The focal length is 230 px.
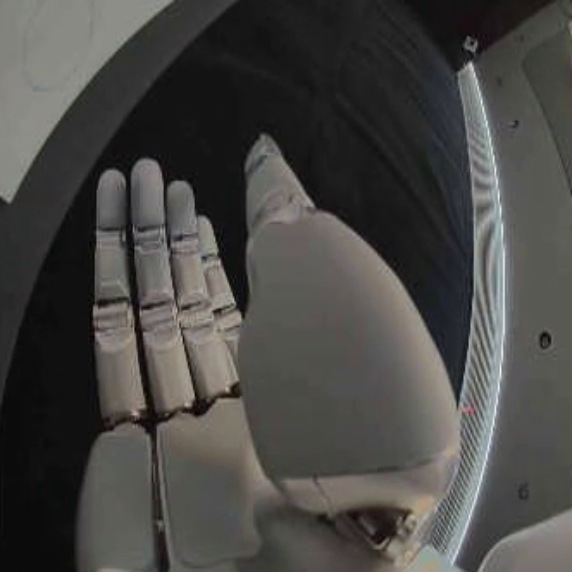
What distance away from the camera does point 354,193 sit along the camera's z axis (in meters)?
0.816

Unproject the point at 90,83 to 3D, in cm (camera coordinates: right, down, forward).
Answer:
(-17.3, -14.0, 12.7)

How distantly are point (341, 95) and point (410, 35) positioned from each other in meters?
1.484

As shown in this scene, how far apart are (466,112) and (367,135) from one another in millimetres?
1801

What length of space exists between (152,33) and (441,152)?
1.633 m

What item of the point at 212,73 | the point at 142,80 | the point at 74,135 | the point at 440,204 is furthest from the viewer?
the point at 440,204

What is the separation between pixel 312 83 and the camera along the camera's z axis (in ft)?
2.610

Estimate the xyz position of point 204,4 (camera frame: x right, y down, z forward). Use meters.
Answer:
(-0.113, -0.317, 0.217)

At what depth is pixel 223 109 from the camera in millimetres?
626

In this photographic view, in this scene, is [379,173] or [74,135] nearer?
[74,135]

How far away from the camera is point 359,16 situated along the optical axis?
3.475 feet

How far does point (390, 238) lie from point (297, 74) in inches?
25.45

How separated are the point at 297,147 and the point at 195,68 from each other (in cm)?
41.5

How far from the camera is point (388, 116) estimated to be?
98.9cm

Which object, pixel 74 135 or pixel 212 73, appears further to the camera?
pixel 212 73

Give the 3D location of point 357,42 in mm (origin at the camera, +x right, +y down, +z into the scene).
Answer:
(423, -1087, 986)

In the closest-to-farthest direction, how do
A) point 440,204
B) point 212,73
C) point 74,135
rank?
1. point 74,135
2. point 212,73
3. point 440,204

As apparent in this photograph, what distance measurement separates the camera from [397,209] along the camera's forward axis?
0.917 meters

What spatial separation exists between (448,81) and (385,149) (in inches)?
66.88

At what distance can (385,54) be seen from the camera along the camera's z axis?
3.596ft

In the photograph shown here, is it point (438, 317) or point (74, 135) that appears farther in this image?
point (438, 317)

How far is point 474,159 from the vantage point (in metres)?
1.445

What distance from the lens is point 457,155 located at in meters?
1.333
